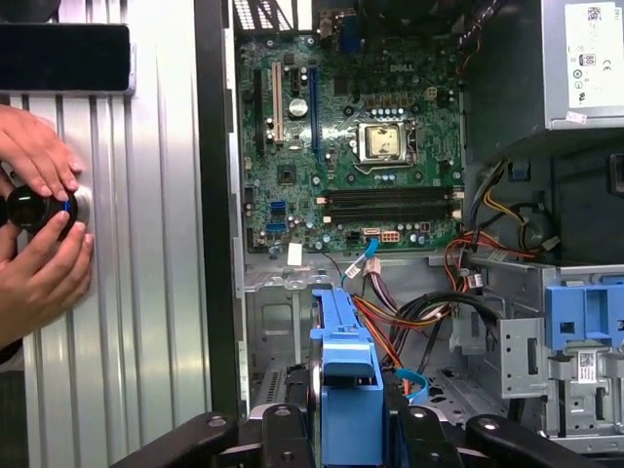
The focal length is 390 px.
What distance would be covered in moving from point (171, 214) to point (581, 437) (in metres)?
0.445

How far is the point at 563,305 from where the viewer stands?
0.922 feet

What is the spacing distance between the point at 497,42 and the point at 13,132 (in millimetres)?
491

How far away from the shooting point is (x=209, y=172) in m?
0.276

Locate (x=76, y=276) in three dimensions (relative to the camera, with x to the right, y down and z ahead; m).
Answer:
(-0.262, 0.042, 0.426)

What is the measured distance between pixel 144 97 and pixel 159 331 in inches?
10.83

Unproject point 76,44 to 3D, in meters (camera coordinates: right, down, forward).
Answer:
(-0.271, -0.223, 0.438)

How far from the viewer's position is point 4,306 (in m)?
0.398

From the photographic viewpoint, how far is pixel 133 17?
449 mm

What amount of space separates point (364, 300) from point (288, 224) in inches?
4.68

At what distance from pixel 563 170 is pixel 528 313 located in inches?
8.18

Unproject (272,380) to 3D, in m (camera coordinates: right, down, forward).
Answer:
(-0.042, 0.153, 0.415)

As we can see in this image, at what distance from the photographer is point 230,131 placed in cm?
28.1

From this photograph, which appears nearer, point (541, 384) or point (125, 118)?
point (541, 384)

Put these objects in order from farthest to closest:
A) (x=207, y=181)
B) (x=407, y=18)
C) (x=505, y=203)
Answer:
(x=505, y=203)
(x=407, y=18)
(x=207, y=181)

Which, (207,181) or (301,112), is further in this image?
(301,112)

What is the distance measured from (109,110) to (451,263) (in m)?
0.437

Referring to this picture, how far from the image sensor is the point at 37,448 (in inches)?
17.72

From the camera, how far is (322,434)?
12.7cm

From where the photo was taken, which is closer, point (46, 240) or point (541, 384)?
point (541, 384)

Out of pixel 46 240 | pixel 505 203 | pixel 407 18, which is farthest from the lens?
pixel 505 203

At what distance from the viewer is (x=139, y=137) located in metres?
0.451

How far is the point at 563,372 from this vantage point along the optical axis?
0.944ft
